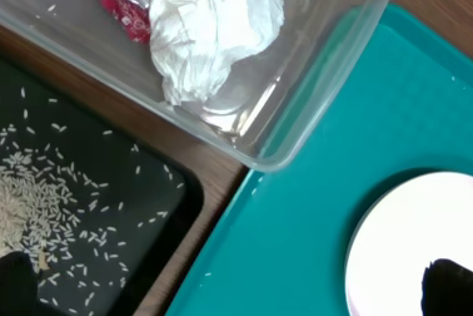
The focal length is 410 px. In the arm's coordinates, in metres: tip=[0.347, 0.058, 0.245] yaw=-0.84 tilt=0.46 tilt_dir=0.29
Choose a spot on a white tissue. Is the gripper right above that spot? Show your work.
White tissue: pixel (218, 4)
Where the gripper would land: (169, 158)
Error right in the picture ≈ 0.032 m
Error up in the picture ≈ 0.116 m
Picture right, in the arm's axes = (cos(yaw), sin(yaw)) = (cos(-0.84), sin(-0.84)) = (0.667, -0.745)
Picture up, in the arm's axes = (-sin(yaw), cos(yaw)) = (0.745, 0.667)
Move = error right × picture right + error up × picture up = 0.032 × (0.667, -0.745) + 0.116 × (0.745, 0.667) = (0.108, 0.054) m
Goal = tip + move = (0.347, 0.058) + (0.108, 0.054) = (0.455, 0.112) m
Length of the move = √(0.108² + 0.054²) = 0.121 m
Lined up (within 0.02 m)? 0.121 ≥ 0.02, so no
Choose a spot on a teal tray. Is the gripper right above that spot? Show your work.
Teal tray: pixel (423, 117)
Where the gripper would land: (169, 158)
Error right in the picture ≈ 0.238 m
Error up in the picture ≈ 0.035 m
Picture right, in the arm's axes = (cos(yaw), sin(yaw)) = (cos(-0.84), sin(-0.84)) = (0.667, -0.745)
Picture up, in the arm's axes = (-sin(yaw), cos(yaw)) = (0.745, 0.667)
Move = error right × picture right + error up × picture up = 0.238 × (0.667, -0.745) + 0.035 × (0.745, 0.667) = (0.185, -0.154) m
Goal = tip + move = (0.347, 0.058) + (0.185, -0.154) = (0.532, -0.096) m
Length of the move = √(0.185² + (-0.154)²) = 0.241 m
Lined up (within 0.02 m)? 0.241 ≥ 0.02, so no
